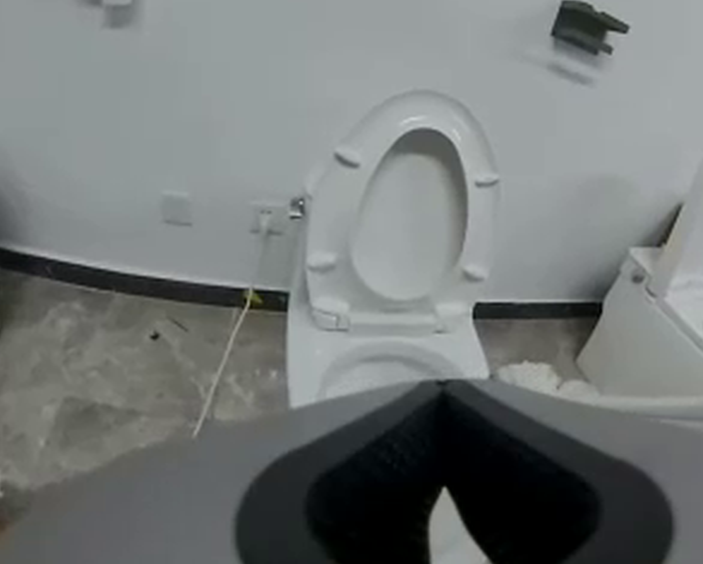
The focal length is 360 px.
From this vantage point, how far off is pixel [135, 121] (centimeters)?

80.3 centimeters

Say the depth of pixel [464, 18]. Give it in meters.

0.652 meters

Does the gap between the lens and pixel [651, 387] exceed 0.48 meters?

Yes

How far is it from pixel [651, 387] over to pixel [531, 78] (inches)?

38.5 inches

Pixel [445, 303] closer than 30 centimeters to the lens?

No

